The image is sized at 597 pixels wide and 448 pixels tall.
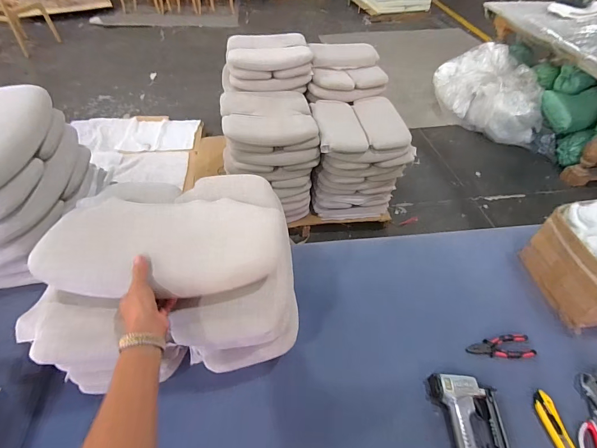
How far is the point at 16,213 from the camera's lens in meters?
0.696

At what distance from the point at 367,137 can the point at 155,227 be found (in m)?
1.234

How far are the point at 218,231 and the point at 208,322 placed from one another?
0.166 metres

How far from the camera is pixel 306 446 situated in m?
0.634

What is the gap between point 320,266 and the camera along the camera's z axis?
3.044 feet

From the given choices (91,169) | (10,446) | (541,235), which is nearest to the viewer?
(10,446)

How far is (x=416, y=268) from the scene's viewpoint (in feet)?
2.985

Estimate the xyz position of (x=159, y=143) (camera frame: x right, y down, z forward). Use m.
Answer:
(-1.073, -0.622, 2.473)

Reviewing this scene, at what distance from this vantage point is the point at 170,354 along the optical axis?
2.099 ft

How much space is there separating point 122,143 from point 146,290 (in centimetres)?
235.0

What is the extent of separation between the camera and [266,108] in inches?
64.59

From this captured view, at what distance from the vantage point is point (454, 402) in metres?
0.662

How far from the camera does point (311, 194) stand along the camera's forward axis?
1864 millimetres

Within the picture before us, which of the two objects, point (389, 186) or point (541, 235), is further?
point (389, 186)

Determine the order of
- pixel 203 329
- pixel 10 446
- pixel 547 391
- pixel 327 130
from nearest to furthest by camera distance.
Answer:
1. pixel 203 329
2. pixel 10 446
3. pixel 547 391
4. pixel 327 130

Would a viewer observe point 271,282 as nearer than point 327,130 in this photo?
Yes

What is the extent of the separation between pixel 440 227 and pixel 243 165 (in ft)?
4.499

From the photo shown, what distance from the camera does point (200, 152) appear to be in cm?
238.2

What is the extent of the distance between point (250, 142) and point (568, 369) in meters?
1.356

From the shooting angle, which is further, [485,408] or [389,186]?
[389,186]

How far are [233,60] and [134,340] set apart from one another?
1.662 meters

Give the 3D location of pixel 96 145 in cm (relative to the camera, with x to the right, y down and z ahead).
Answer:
(-150.9, -58.6, 239.6)

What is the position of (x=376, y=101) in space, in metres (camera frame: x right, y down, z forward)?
(0.427, -0.674, 1.759)
